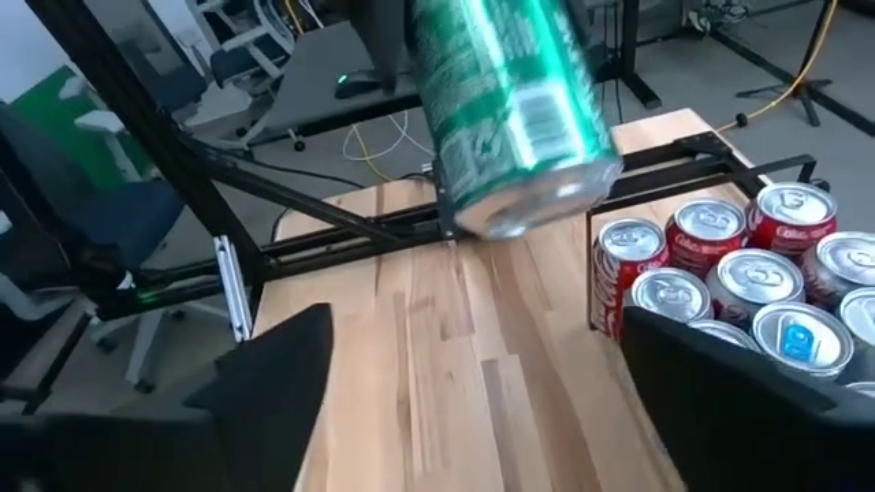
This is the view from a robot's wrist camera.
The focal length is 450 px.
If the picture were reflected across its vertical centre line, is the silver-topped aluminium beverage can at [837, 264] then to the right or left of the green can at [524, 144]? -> Left
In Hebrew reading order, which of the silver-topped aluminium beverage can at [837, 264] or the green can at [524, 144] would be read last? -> The green can
